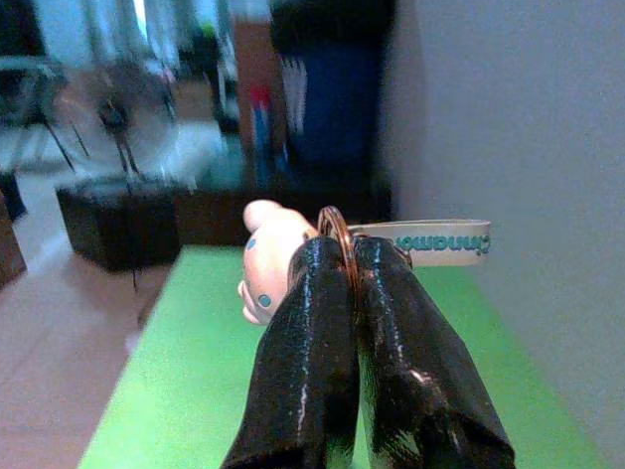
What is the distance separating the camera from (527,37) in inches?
16.58

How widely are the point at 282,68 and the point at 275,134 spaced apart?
0.611 feet

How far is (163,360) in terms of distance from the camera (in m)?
0.434

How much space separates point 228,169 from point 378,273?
1.004 metres

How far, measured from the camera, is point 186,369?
0.423 metres

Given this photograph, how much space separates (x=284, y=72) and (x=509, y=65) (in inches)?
28.25

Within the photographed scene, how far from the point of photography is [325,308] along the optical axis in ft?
0.220

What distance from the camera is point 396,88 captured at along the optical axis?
907mm

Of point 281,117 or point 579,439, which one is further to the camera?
point 281,117

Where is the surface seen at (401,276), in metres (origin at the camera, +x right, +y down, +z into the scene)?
(0.017, 0.008, 0.076)

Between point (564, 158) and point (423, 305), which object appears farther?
point (564, 158)

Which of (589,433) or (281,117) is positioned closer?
(589,433)

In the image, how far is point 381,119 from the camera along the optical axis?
104.8 cm

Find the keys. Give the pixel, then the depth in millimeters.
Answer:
(339,240), 92 millimeters

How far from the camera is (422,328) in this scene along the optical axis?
0.064 meters

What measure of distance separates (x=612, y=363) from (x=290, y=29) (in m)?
0.896

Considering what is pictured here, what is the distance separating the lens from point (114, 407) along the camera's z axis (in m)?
0.378

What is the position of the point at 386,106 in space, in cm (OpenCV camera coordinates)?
(18.3, -31.6, 99.0)
